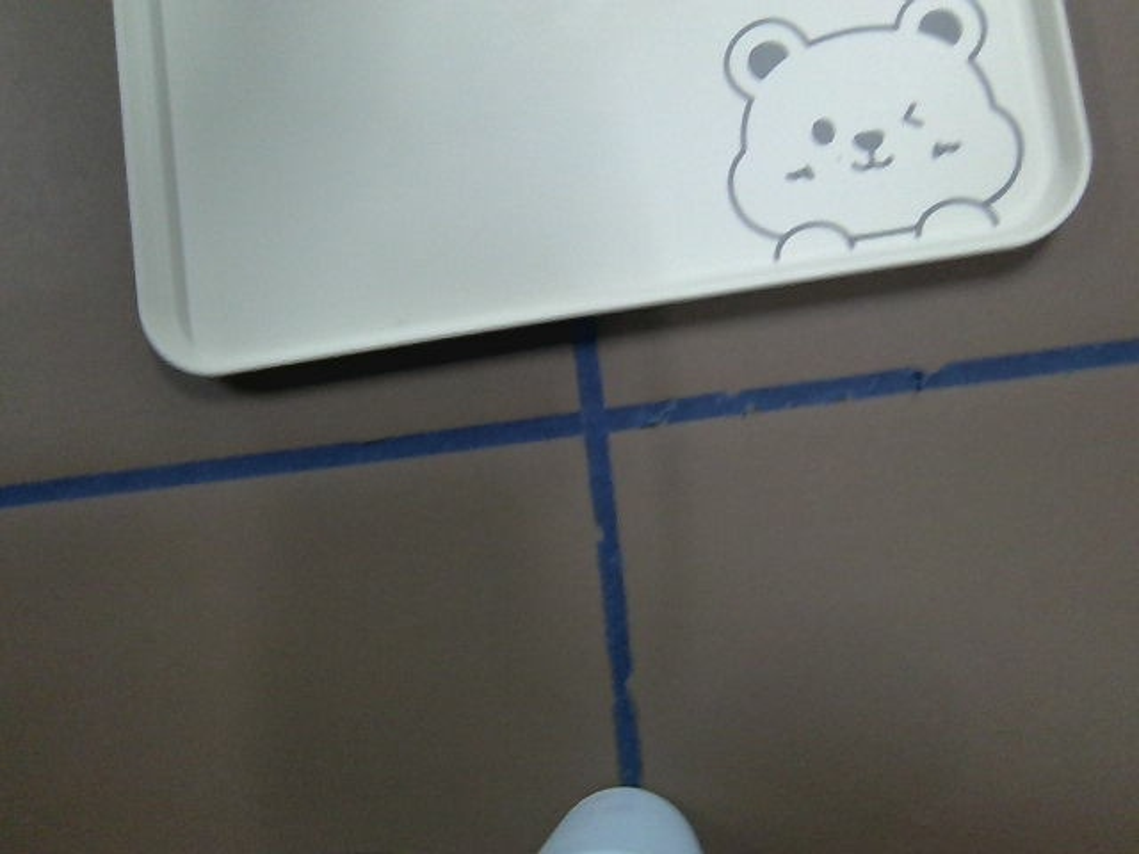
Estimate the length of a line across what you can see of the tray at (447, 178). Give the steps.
Real size ≈ 39.0 cm
Edges: (129, 188), (1084, 188)
Size in pixels = 1084 - 129 = 955 px
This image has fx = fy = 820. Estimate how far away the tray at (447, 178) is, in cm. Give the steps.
Distance = focal length × real size / size in pixels = 820 × 39.0 / 955 = 33.5 cm
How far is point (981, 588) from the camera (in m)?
0.31
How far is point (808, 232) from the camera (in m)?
0.33
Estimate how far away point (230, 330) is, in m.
0.35
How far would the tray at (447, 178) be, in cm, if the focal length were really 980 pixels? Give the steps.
Distance = focal length × real size / size in pixels = 980 × 39.0 / 955 = 40.0 cm
